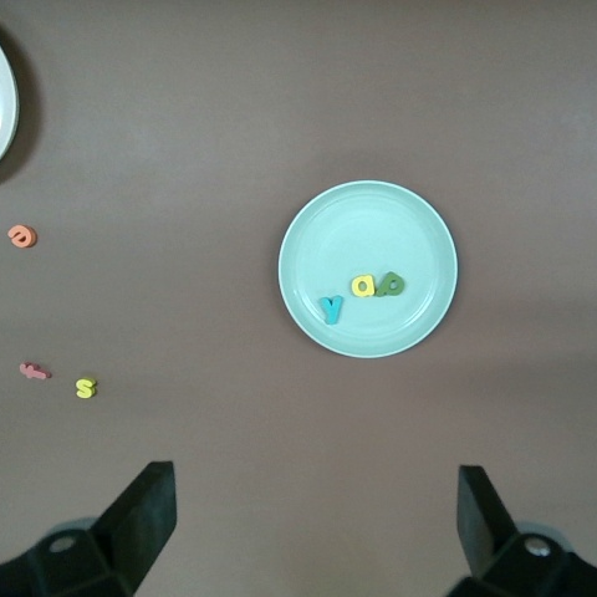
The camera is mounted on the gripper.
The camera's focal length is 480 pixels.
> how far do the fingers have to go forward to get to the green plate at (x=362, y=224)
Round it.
Approximately 40 cm
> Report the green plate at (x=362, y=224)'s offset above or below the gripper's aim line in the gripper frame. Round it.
Up: 10 cm
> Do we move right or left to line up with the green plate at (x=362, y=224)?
Right
